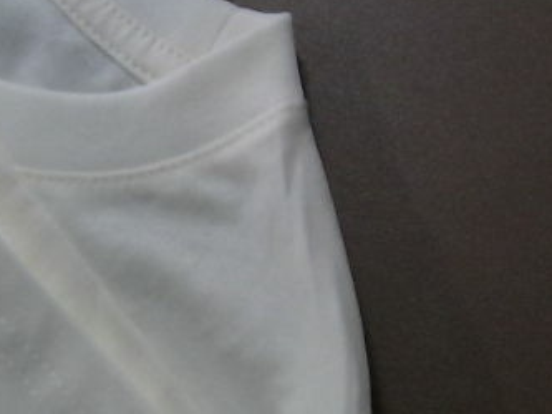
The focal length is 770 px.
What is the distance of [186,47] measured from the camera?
194mm

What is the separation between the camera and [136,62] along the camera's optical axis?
19.5cm

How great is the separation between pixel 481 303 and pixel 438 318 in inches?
0.41

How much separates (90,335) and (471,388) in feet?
0.292

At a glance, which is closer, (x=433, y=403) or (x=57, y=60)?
(x=433, y=403)

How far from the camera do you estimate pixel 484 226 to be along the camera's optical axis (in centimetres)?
17.8

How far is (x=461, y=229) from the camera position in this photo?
179mm

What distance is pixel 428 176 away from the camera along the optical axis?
0.598 feet

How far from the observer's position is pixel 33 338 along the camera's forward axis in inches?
7.09

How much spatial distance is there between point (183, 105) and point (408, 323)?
76mm

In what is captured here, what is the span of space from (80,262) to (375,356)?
7.3 centimetres

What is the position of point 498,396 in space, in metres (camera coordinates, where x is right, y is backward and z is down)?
(0.050, -0.169, 0.043)

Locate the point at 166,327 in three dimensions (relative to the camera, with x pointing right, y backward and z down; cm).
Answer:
(-2.6, -17.7, 2.8)

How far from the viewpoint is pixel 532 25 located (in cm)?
18.8

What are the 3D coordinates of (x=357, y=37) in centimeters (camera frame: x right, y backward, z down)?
(2.0, -19.2, -4.2)

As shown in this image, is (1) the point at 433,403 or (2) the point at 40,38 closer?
(1) the point at 433,403

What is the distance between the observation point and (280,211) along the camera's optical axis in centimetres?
18.2

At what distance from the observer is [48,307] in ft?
0.595

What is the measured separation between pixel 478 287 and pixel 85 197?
0.096 metres

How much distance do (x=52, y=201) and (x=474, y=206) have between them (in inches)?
3.98
